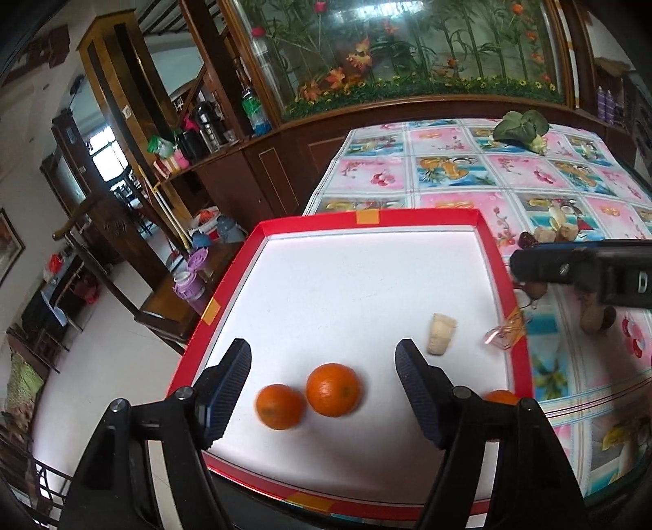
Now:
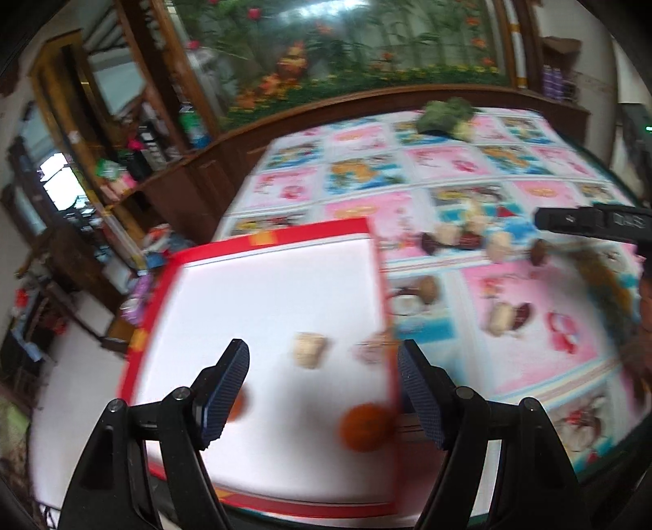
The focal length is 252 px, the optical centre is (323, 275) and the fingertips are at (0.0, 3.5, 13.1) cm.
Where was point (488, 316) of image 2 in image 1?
[581, 315]
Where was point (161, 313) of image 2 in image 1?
[240, 284]
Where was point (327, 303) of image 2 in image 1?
[446, 289]
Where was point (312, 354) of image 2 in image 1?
[446, 337]
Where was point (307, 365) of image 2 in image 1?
[436, 350]
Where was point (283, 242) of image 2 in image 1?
[388, 224]
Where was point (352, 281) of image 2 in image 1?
[468, 270]
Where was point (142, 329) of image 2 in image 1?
[213, 300]
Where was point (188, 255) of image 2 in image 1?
[276, 226]
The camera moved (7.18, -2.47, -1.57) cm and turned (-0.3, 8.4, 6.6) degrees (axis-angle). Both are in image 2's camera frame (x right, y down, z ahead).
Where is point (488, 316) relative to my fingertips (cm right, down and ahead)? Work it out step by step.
Same point in image 1: (581, 315)
Lens distortion: too large to triangulate
Estimated depth ≈ 18.0 cm
Right of the camera ≈ 14.2 cm
Down from the camera ≈ 3.4 cm
Offset = (right, down, depth) − fingertips = (14.2, 3.4, 18.0) − (0.0, 3.5, 13.1) = (14.2, -0.1, 4.9) cm
Between the fingers? no
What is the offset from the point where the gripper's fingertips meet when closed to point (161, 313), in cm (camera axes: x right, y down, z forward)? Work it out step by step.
Same point in image 1: (240, 284)
Lens distortion: too large to triangulate
Estimated depth ≈ 26.3 cm
Right of the camera ≈ -20.0 cm
Down from the camera ≈ 4.7 cm
Offset = (right, down, depth) − fingertips = (-20.0, 4.7, 26.3) − (0.0, 3.5, 13.1) = (-20.0, 1.2, 13.2) cm
Between the fingers? no
